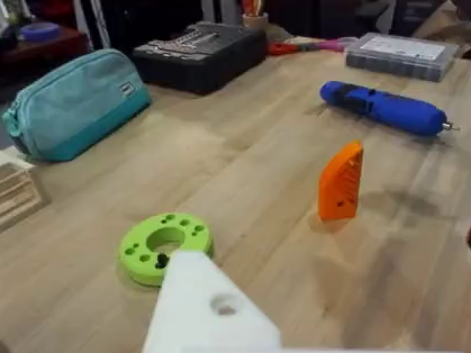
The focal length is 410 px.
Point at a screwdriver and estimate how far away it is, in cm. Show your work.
Location: (409, 114)
Edges: (323, 86), (455, 130)
Apparent span = √((455 - 323)² + (130 - 86)²) = 139 px
Real span ≈ 21.5 cm
Depth = focal length · real span / apparent span = 410 · 21.5 / 139 = 63.4 cm
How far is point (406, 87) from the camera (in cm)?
73.9
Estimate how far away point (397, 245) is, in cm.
42.0
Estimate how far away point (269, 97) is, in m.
0.717
